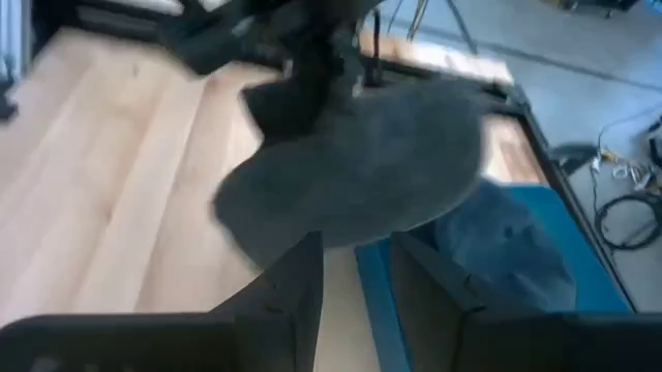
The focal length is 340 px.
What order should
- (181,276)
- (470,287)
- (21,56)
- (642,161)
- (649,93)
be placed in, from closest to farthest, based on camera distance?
(470,287) → (181,276) → (21,56) → (642,161) → (649,93)

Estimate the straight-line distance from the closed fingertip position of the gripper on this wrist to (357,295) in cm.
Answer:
24.8

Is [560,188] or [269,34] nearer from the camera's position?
[269,34]

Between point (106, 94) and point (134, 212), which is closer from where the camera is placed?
point (134, 212)

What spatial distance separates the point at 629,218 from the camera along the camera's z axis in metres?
1.86

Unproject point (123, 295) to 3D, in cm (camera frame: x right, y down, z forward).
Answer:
(-17.7, 9.2, 28.7)

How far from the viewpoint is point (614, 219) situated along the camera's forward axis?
1.83 m

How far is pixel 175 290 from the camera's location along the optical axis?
11.79 inches

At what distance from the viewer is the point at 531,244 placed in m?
0.31

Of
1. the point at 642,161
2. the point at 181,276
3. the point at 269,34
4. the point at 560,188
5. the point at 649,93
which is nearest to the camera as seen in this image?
the point at 269,34

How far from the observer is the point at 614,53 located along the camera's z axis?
3.30m

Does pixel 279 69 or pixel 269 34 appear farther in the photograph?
pixel 279 69

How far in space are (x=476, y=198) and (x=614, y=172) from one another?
245.5cm

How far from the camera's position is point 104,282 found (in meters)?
0.29

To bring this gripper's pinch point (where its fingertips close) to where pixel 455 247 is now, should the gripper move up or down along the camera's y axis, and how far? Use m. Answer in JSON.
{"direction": "down", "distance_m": 0.035}

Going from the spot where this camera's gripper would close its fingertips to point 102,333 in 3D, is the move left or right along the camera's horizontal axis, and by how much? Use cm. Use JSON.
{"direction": "left", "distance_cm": 3.4}

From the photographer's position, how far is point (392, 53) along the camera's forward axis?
1.976 feet

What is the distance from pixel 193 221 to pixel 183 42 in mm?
216

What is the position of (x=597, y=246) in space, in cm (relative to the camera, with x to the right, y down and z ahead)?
(35.8, 7.8, 44.2)

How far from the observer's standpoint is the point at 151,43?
0.48m

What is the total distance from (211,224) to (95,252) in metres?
0.10

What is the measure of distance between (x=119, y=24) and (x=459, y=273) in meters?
0.56

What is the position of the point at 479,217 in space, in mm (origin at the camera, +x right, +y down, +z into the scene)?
(139, 27, 309)

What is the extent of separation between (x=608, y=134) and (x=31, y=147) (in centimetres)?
310.9

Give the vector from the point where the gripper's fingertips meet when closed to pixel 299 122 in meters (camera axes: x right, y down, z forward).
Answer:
(-0.029, -0.060, 0.103)

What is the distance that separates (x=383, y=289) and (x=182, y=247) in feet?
0.64

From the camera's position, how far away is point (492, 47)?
2.78 m
